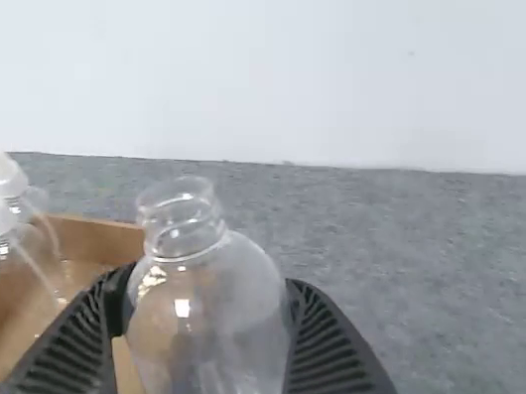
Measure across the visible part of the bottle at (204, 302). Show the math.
Physical span ~ 4.1 cm
Opposite edges: (128, 302), (287, 302)
Span in the image = 287 - 128 = 159 px
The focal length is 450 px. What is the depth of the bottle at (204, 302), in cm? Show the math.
Depth = focal length * physical span / span in the image = 450 * 4.1 / 159 = 11.6 cm
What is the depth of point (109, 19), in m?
0.428
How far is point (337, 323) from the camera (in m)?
0.100
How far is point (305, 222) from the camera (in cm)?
42.9
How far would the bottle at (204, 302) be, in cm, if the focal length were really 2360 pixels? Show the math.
Depth = focal length * physical span / span in the image = 2360 * 4.1 / 159 = 60.9 cm
